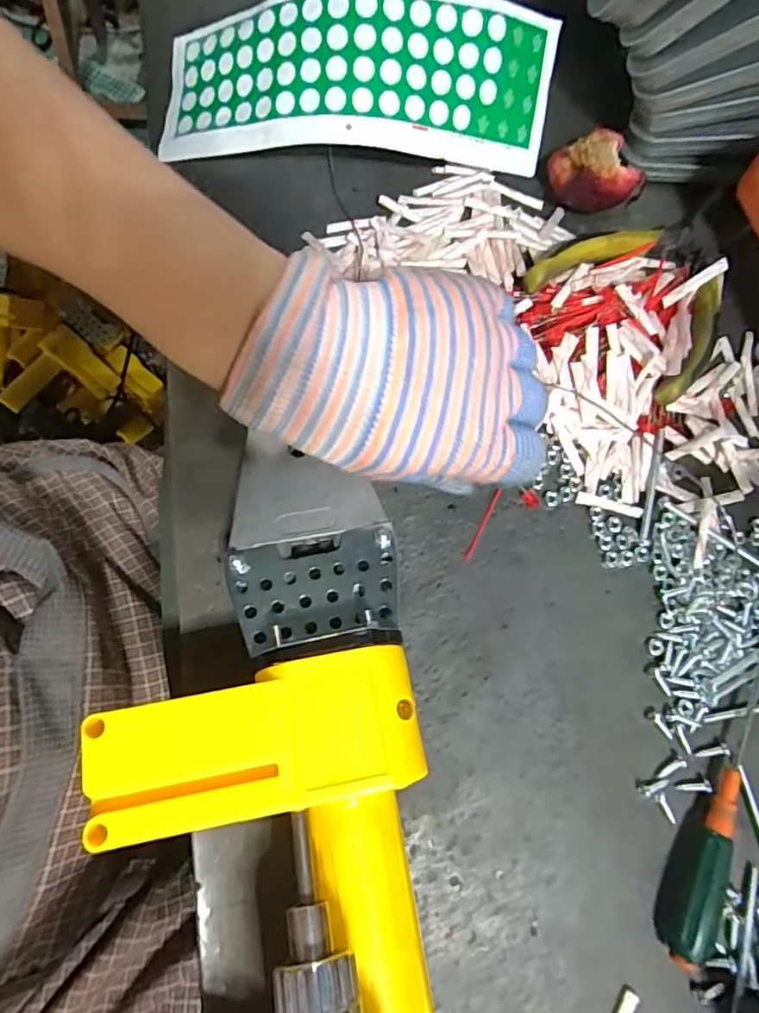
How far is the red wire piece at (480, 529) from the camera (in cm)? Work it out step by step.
Edges: (500, 489), (465, 560)
Real size ≈ 3.7 cm
Size in the image = √((500 − 465)² + (560 − 489)²) = 79 px
Focal length ≈ 570 px
Distance from the camera = focal length × real size / size in the image = 570 × 3.7 / 79 = 26.7 cm
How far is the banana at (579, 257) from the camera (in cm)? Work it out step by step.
Edges: (520, 281), (662, 230)
Real size ≈ 7.7 cm
Size in the image = √((662 − 520)² + (281 − 230)²) = 151 px
Distance from the camera = focal length × real size / size in the image = 570 × 7.7 / 151 = 29.1 cm
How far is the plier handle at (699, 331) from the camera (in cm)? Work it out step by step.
Edges: (721, 274), (666, 406)
Real size ≈ 7.0 cm
Size in the image = √((721 − 666)² + (406 − 274)²) = 143 px
Distance from the camera = focal length × real size / size in the image = 570 × 7.0 / 143 = 27.9 cm
